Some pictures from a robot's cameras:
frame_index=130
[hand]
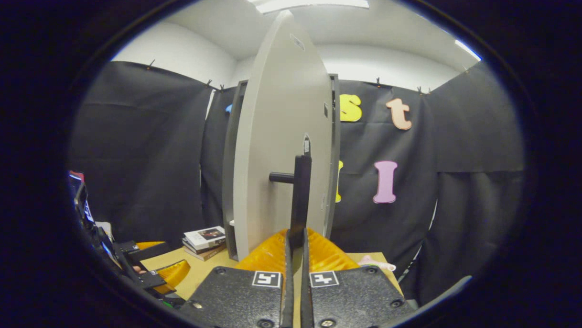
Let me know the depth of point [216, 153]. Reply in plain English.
The camera is 31.6 inches from point [216, 153].
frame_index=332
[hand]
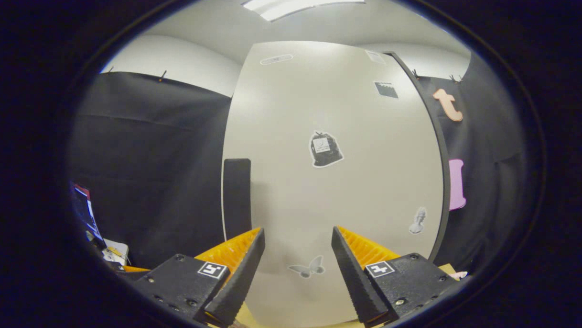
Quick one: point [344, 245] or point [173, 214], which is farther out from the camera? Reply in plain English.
I think point [173, 214].
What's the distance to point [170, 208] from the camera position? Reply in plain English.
It's roughly 28.8 inches from the lens.
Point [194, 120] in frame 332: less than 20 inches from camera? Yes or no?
no
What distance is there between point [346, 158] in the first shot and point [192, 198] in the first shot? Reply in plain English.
34.1 inches or so.
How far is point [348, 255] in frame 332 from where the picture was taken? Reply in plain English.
Somewhere near 3.5 inches.
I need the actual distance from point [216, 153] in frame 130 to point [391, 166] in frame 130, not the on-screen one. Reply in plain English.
Approximately 36.6 inches.
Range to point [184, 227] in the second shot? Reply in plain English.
The camera is 27.9 inches from point [184, 227] in the second shot.
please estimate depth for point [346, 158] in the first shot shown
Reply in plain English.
That's 26.7 inches.
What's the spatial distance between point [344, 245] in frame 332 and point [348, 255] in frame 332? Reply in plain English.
About 0.7 inches apart.
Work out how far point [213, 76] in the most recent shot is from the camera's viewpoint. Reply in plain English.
About 48.0 inches from the camera.
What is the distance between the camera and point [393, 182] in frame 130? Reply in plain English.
Point [393, 182] in frame 130 sits about 24.4 inches away.
